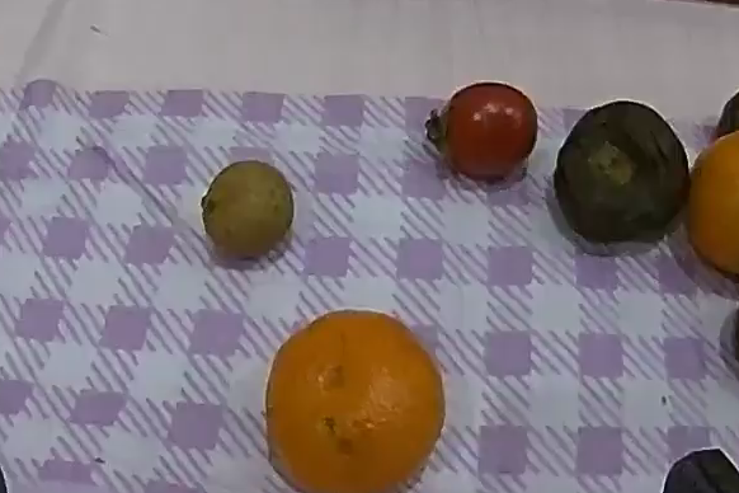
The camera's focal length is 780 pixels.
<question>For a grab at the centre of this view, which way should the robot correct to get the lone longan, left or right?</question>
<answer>left</answer>
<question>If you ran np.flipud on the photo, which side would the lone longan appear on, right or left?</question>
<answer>left</answer>
